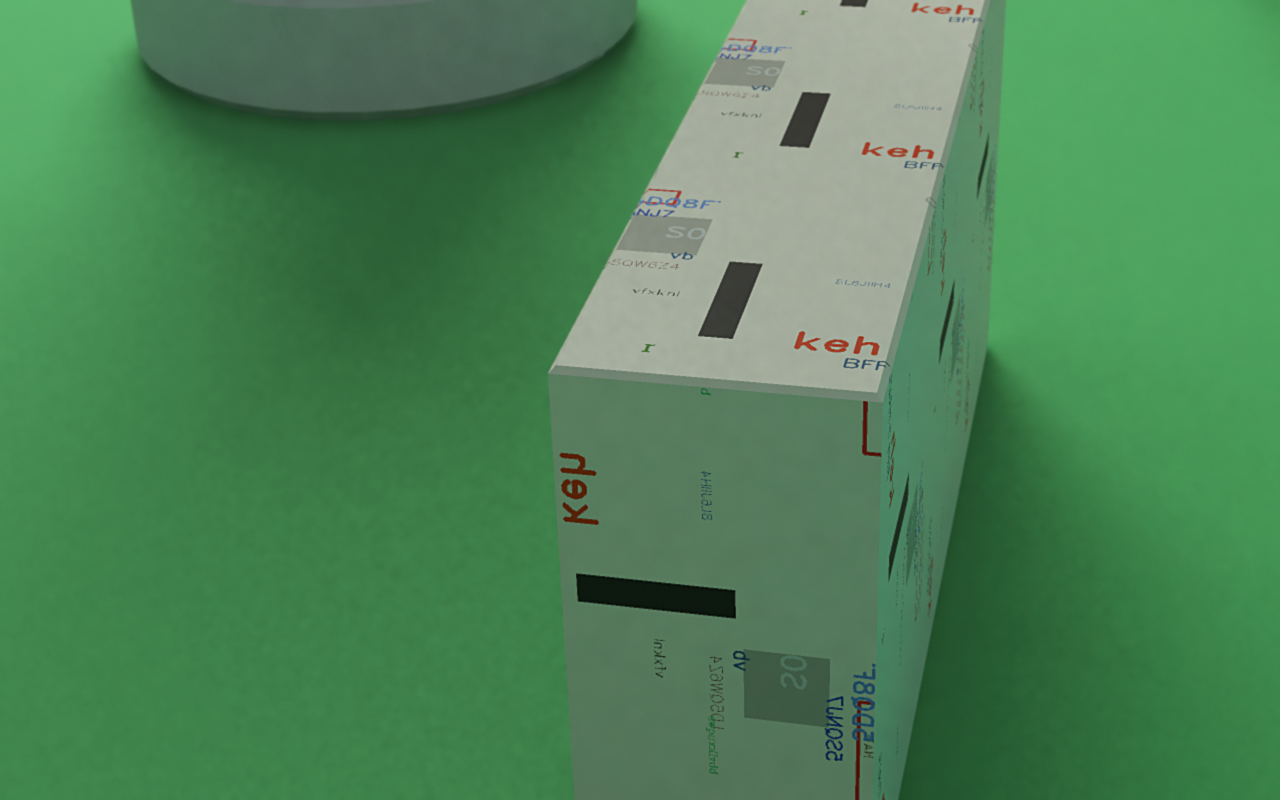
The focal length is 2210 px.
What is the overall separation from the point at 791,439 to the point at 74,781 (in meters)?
0.138

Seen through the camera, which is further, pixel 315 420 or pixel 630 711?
pixel 315 420

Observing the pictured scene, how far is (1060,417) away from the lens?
0.416m

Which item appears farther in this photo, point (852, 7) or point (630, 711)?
point (852, 7)

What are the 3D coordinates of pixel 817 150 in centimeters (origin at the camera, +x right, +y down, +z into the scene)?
(2.5, -3.5, 31.4)

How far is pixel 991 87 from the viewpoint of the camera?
0.386m

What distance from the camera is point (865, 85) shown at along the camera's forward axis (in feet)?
1.095

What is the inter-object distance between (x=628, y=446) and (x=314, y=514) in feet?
0.470

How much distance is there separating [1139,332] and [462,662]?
16.5cm

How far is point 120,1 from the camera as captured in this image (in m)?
0.631

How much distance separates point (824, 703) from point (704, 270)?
5.7 cm

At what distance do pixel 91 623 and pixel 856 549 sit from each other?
0.158m

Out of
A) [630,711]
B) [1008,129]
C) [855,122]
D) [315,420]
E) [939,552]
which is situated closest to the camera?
[630,711]

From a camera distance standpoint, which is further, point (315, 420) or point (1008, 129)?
point (1008, 129)

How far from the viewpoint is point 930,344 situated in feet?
1.017

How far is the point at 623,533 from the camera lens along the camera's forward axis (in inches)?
10.70

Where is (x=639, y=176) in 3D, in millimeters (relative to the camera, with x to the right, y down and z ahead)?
(0, -52, 516)

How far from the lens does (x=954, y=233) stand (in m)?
0.335

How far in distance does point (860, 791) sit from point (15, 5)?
1.429 feet

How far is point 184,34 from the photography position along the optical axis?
553mm

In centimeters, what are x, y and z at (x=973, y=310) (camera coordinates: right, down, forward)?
(5.9, -1.6, 39.1)

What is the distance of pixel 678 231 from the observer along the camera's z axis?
0.960 feet

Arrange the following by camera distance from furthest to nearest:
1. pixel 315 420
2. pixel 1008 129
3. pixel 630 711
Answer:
pixel 1008 129 > pixel 315 420 > pixel 630 711
